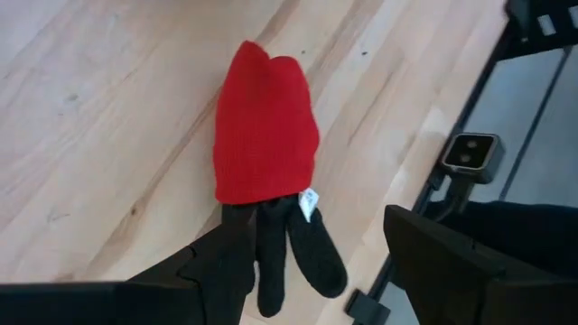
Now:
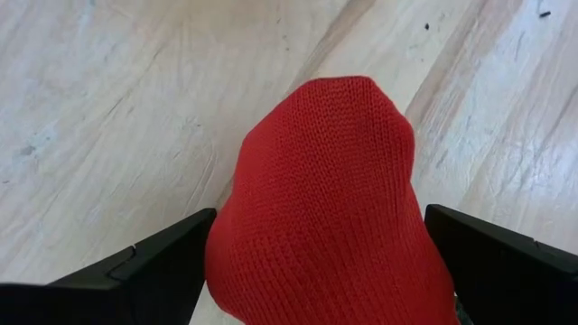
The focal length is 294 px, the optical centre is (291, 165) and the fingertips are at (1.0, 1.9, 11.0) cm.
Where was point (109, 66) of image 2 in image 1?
[124, 53]
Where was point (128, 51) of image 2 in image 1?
[137, 46]
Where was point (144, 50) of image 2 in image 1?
[146, 47]
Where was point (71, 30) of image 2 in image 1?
[104, 26]
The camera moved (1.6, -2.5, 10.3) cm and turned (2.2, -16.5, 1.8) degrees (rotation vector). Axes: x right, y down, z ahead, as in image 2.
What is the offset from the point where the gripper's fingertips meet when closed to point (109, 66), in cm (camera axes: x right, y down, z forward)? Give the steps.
Same point in image 1: (124, 53)
Lens distortion: small
Corrected for the turn = (124, 53) rotated by (-2.2, 16.5, -1.8) degrees = (221, 80)
Shift in x = 221 − 109 = 112 px
Pixels from centre = 221 − 291 = -70 px
Depth = (focal length × move right − pixels from centre × move ahead) ÷ shift = (294 × 1.6 − (-70) × 10.3) ÷ 112 = (470.4 − (-721)) ÷ 112 = 1191.4 ÷ 112 = 10.6 cm
Right of the camera = (x − centre x) × depth ÷ focal length = (109 − 291) × 10.6 ÷ 294 = -6.6 cm
Down from the camera = (y − centre y) × depth ÷ focal length = (66 − 165) × 10.6 ÷ 294 = -3.6 cm
From the fingertips = (right, down, depth) − fingertips = (-6.6, -3.6, 10.6) − (1.0, 1.9, 11.0) = (-7.6, -5.5, -0.4) cm
Would the fingertips close on that exact spot? no
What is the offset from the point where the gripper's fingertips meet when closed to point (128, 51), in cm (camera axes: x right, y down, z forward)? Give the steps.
Same point in image 1: (137, 46)
Lens distortion: small
Corrected for the turn = (137, 46) rotated by (-2.2, 16.5, -1.8) degrees = (231, 73)
Shift in x = 231 − 128 = 103 px
Pixels from centre = 231 − 291 = -60 px
Depth = (focal length × move right − pixels from centre × move ahead) ÷ shift = (294 × 1.6 − (-60) × 10.3) ÷ 103 = (470.4 − (-618)) ÷ 103 = 1088.4 ÷ 103 = 10.6 cm
Right of the camera = (x − centre x) × depth ÷ focal length = (128 − 291) × 10.6 ÷ 294 = -5.9 cm
Down from the camera = (y − centre y) × depth ÷ focal length = (51 − 165) × 10.6 ÷ 294 = -4.1 cm
From the fingertips = (right, down, depth) − fingertips = (-5.9, -4.1, 10.6) − (1.0, 1.9, 11.0) = (-6.9, -6.0, -0.4) cm
Would the fingertips close on that exact spot? no
